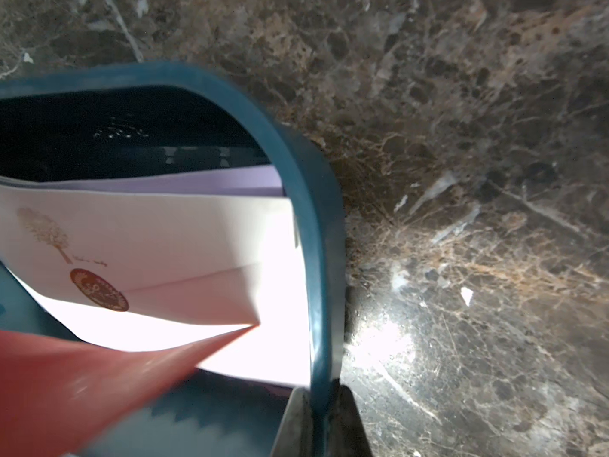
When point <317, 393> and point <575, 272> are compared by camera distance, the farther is point <575, 272>.
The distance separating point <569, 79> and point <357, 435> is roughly 13.0 cm.
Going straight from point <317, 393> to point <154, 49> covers 17.4 cm.
